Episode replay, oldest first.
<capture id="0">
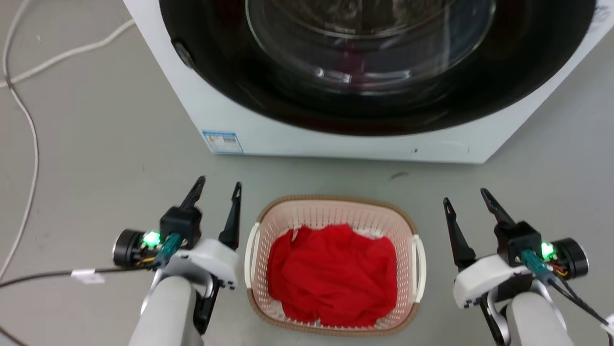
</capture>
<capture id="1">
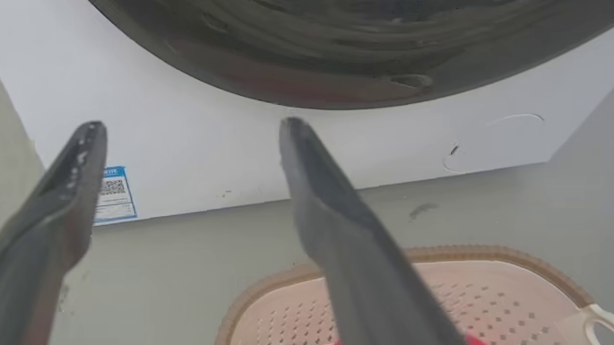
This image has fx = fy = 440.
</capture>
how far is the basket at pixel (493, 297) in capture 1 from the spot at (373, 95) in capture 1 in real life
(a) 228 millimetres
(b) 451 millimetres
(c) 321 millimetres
a
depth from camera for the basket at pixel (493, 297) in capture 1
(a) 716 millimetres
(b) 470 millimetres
b
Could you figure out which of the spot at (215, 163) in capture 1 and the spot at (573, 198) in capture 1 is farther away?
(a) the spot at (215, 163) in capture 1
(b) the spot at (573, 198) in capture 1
b
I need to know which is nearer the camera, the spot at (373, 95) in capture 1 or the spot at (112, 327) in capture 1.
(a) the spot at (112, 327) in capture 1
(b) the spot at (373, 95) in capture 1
b
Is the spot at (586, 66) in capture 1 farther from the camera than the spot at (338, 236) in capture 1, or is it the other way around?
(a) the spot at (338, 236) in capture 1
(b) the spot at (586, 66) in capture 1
b
